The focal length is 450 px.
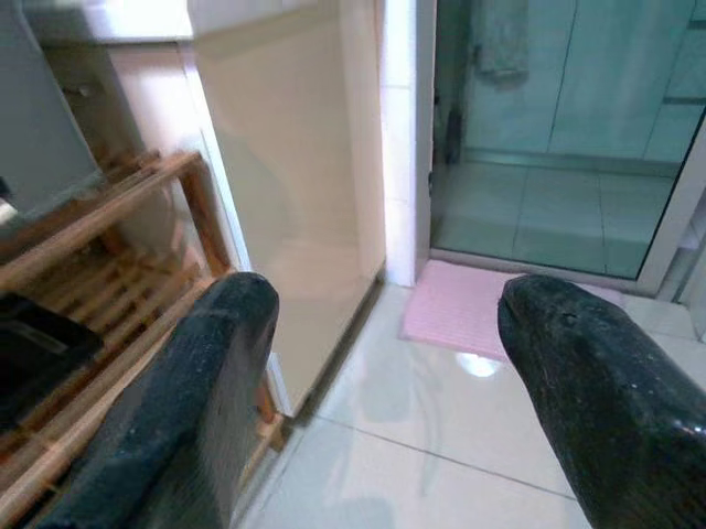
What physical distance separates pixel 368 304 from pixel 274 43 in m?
0.723

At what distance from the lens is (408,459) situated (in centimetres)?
85.0

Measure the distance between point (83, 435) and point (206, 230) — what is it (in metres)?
0.274

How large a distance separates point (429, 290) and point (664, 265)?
0.547 meters

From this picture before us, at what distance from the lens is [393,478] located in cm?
82.5

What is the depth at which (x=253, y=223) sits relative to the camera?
62.8 cm

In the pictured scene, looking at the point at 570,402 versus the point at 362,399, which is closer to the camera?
the point at 570,402

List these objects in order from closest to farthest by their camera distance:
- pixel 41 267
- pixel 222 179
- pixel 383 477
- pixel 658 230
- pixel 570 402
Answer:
1. pixel 570 402
2. pixel 41 267
3. pixel 222 179
4. pixel 383 477
5. pixel 658 230

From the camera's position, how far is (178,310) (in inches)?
23.78

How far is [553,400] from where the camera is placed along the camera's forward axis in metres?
0.080

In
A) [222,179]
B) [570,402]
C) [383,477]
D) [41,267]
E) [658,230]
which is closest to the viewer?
[570,402]

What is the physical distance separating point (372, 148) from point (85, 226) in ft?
2.141

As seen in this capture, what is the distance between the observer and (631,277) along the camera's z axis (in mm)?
1105

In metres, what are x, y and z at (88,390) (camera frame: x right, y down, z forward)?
(-0.296, 0.149, 0.497)

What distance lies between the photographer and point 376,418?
91.4 centimetres

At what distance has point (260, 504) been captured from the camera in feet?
2.644

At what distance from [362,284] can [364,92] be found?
1.404 feet

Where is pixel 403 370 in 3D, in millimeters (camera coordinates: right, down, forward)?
(110, 253, 996)

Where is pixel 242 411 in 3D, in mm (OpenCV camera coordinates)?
(-20, 27, 79)

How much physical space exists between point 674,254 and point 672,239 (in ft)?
0.129

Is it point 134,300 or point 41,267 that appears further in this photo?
point 134,300

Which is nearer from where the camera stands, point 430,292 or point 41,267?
point 41,267

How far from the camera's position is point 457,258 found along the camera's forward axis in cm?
126.2
